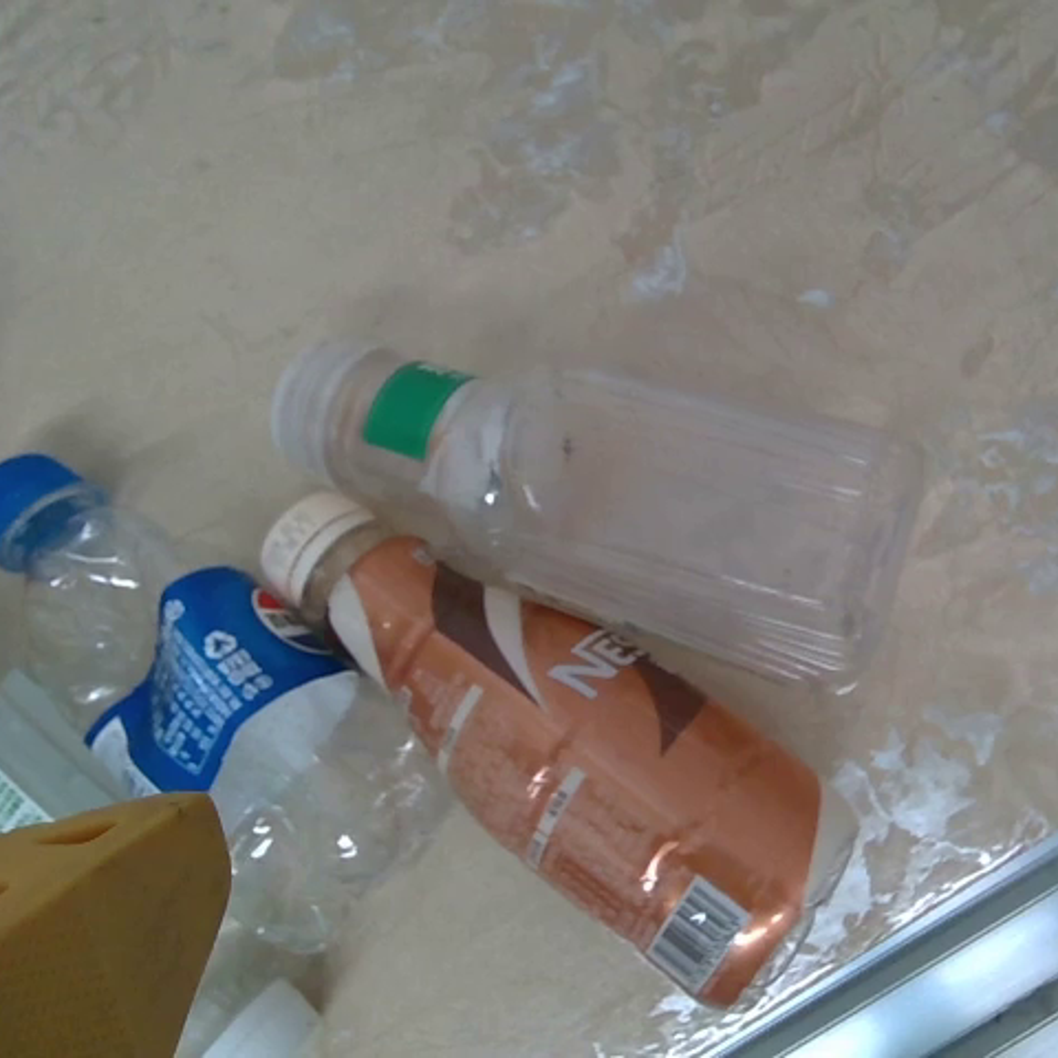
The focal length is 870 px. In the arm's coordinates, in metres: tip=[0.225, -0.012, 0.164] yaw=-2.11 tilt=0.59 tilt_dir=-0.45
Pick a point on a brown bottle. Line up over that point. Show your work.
Brown bottle: pixel (589, 783)
Spot straight below the gripper: (687, 731)
Gap right in the image ≈ -0.021 m
Gap up in the image ≈ -0.010 m
Image right, in the arm's axes = (cos(yaw), sin(yaw)) = (cos(-2.11), sin(-2.11)) = (-0.513, -0.858)
Image up, in the arm's axes = (-sin(yaw), cos(yaw)) = (0.858, -0.513)
Move = gap right × image right + gap up × image up = -0.021 × (-0.513, -0.858) + (-0.010) × (0.858, -0.513) = (0.002, 0.023) m
Target = tip + move = (0.225, -0.012) + (0.002, 0.023) = (0.227, 0.011) m
Length of the move = √(0.002² + 0.023²) = 0.023 m
Lined up before the move (within 0.02 m)? 0.023 ≥ 0.02, so no
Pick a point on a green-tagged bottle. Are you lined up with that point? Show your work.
Green-tagged bottle: pixel (611, 519)
Spot straight below the gripper: (687, 731)
Gap right in the image ≈ -0.016 m
Gap up in the image ≈ 0.048 m
Image right, in the arm's axes = (cos(yaw), sin(yaw)) = (cos(-2.11), sin(-2.11)) = (-0.513, -0.858)
Image up, in the arm's axes = (-sin(yaw), cos(yaw)) = (0.858, -0.513)
Move = gap right × image right + gap up × image up = -0.016 × (-0.513, -0.858) + 0.048 × (0.858, -0.513) = (0.049, -0.011) m
Target = tip + move = (0.225, -0.012) + (0.049, -0.011) = (0.274, -0.023) m
Length of the move = √(0.049² + (-0.011)²) = 0.050 m
Lined up (within 0.02 m)? 0.050 ≥ 0.02, so no
